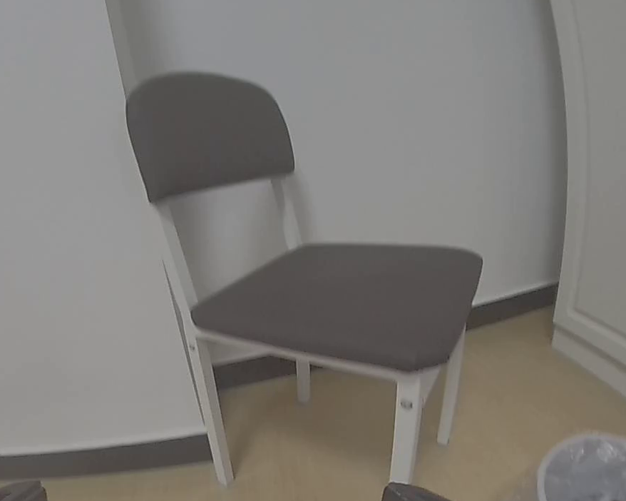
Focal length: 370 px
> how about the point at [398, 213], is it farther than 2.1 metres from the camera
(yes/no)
no
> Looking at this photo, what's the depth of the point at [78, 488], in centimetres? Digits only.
61.5
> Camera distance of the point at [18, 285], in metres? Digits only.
0.537
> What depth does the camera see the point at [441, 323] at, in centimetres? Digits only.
42.1
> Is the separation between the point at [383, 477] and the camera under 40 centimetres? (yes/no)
no
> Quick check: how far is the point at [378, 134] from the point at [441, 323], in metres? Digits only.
0.682
